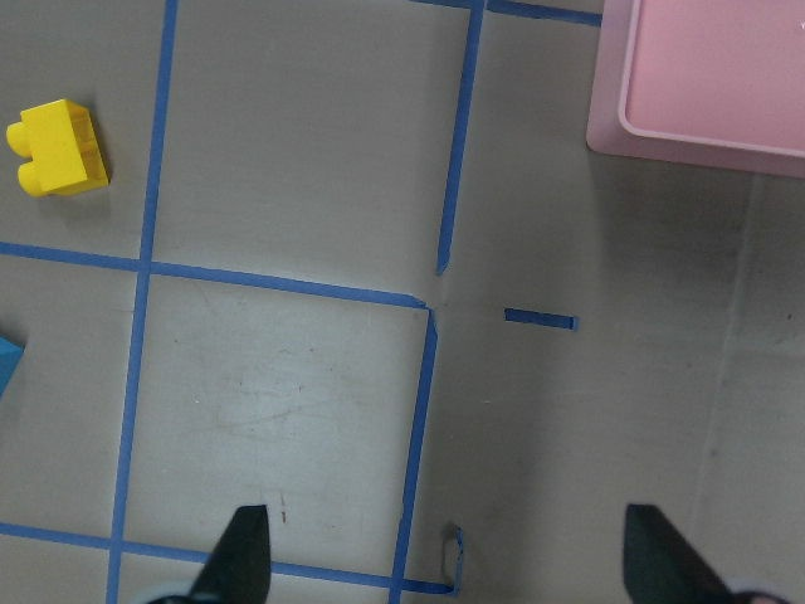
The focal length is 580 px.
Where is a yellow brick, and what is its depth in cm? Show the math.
Pixel: (57, 150)
Endpoints: (43, 105), (69, 196)
Size in pixels = √((69 − 43)² + (196 − 105)²) = 95 px
True size ≈ 6.8 cm
Distance from the camera = focal length × true size ÷ size in pixels = 580 × 6.8 ÷ 95 = 41.5 cm
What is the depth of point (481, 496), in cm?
48.9
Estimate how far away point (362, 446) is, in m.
0.488
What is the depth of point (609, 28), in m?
0.429
